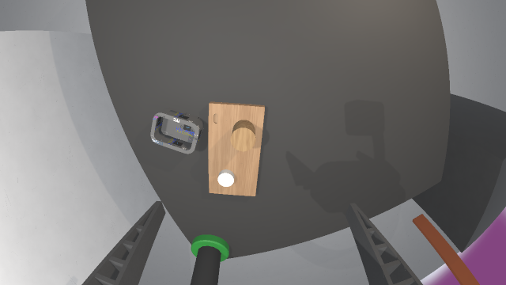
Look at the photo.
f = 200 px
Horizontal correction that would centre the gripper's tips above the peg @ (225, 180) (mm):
118
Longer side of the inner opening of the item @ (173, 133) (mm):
63
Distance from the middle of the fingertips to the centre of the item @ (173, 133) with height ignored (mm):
119
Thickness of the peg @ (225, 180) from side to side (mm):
27
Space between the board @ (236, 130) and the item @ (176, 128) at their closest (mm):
10
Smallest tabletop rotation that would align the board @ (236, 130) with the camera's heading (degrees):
8
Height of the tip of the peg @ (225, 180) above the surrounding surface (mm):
12
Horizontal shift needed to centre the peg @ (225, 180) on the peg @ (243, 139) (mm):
87
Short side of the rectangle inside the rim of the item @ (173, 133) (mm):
39
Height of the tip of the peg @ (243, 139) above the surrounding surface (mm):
41
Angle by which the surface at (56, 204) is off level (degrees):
90
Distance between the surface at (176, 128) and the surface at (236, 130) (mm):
115
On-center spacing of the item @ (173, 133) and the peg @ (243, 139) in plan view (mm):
106
